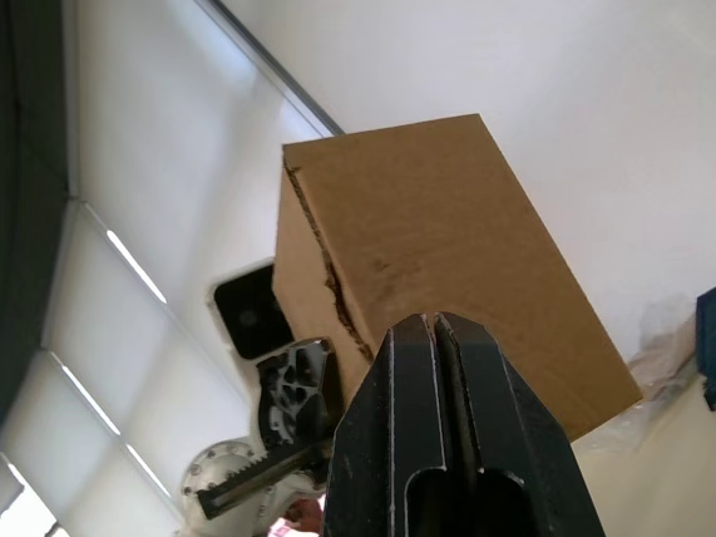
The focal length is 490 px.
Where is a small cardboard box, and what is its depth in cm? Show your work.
Position in the image: (405, 220)
Edges: (335, 348), (543, 227)
Size in pixels = √((543 − 335)² + (348 − 227)²) = 241 px
Real size ≈ 6.8 cm
Distance = focal length × real size / size in pixels = 490 × 6.8 / 241 = 13.8 cm
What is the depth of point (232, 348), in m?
0.22
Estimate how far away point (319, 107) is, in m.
1.00
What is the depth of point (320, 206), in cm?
12.3
